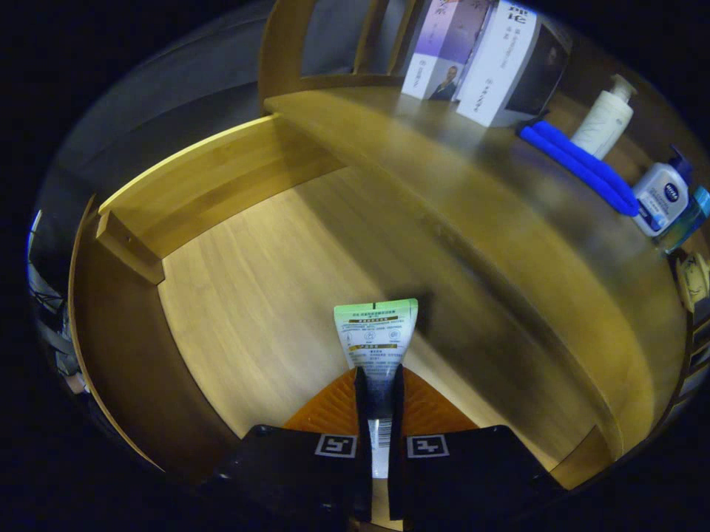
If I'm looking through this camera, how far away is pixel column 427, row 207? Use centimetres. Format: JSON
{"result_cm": 9.0}
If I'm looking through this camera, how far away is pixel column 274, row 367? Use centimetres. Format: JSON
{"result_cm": 15.1}
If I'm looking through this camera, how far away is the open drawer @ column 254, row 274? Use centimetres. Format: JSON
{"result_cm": 18.6}
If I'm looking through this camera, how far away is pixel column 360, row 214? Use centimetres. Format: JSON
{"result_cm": 23.3}
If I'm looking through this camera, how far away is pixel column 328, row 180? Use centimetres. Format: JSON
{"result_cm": 25.0}
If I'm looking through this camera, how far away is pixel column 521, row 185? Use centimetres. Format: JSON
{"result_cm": 10.6}
